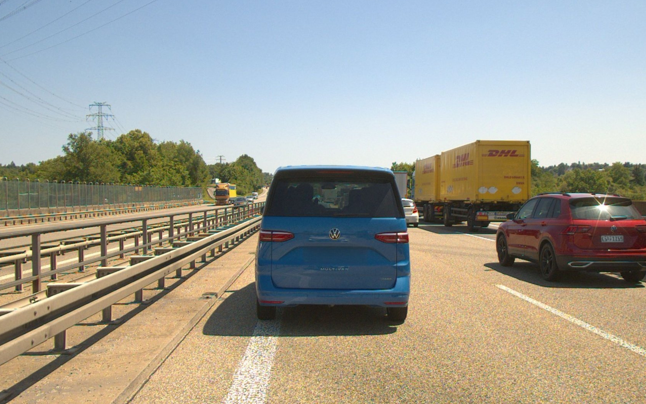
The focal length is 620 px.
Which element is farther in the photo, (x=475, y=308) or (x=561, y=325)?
(x=475, y=308)

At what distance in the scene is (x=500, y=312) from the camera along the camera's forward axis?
331 inches

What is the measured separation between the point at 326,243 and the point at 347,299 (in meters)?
0.64

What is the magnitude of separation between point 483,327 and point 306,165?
9.19ft

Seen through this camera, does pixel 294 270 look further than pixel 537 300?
No

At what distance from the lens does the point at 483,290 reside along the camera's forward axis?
10447 mm

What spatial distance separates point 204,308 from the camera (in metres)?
8.13

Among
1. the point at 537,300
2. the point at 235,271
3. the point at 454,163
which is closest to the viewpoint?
the point at 537,300

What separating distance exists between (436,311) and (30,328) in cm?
551

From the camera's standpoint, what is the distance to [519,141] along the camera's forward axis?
28342mm

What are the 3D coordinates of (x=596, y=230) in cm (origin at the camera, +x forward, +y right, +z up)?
(1101, 488, -49)

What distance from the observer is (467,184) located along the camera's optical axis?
29735 millimetres

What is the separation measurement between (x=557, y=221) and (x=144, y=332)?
8.08 m

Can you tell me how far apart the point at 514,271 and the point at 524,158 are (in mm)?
16375

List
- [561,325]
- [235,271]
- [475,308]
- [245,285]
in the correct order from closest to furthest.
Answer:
[561,325]
[475,308]
[245,285]
[235,271]

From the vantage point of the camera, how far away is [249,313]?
819 cm

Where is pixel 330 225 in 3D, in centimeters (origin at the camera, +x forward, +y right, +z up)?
(708, 9, -25)

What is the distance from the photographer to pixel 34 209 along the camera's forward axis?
54587 millimetres

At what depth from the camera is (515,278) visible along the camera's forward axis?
12.0 meters

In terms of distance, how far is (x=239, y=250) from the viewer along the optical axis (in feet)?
56.7

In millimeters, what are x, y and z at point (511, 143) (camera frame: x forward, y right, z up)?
(28326, 8647, 2541)

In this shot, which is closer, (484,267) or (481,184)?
(484,267)

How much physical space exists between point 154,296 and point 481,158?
2183cm
